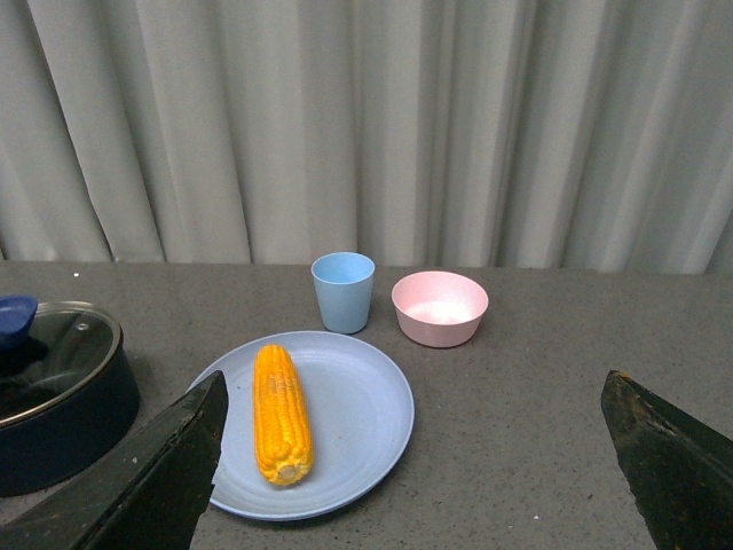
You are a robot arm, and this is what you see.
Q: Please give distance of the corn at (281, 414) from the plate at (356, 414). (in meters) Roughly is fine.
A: 0.09m
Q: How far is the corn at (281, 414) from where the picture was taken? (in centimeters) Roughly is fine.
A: 40cm
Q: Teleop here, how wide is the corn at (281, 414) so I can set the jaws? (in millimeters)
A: 47mm
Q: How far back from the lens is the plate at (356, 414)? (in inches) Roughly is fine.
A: 18in
